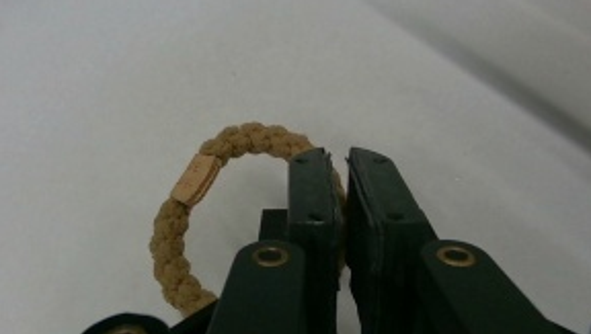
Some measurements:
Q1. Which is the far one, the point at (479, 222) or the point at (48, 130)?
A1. The point at (48, 130)

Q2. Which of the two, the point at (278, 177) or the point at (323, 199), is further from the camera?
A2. The point at (278, 177)

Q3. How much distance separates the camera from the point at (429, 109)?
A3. 16.1 centimetres

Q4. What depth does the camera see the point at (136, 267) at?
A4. 14.9 centimetres

